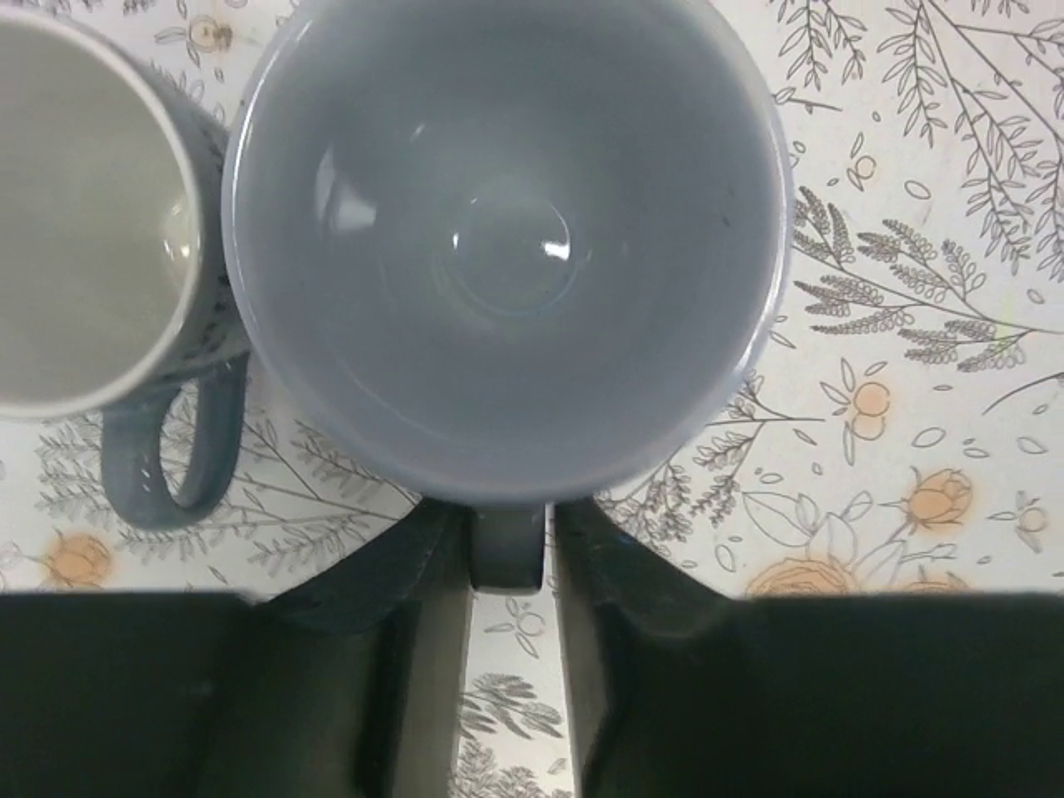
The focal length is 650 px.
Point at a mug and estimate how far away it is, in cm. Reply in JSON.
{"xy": [507, 211], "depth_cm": 13.7}
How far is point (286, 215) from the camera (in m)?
0.104
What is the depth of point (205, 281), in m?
0.112
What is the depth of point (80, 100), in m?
0.122
